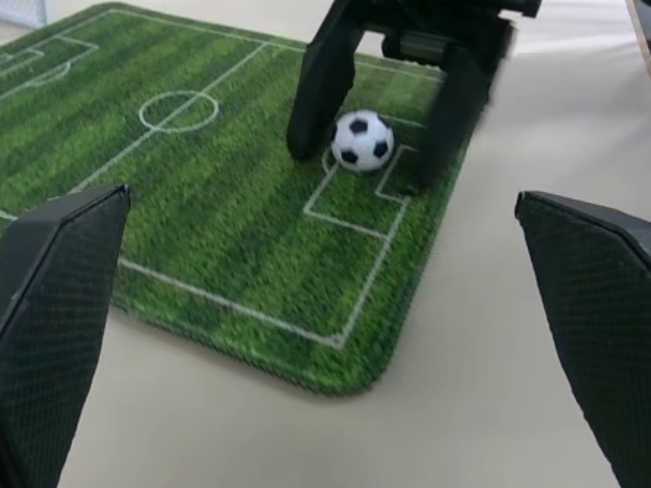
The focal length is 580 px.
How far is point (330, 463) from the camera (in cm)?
12.8
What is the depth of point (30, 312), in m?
0.065
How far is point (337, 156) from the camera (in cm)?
22.3
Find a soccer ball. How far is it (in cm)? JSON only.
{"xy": [362, 139], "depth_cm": 21.8}
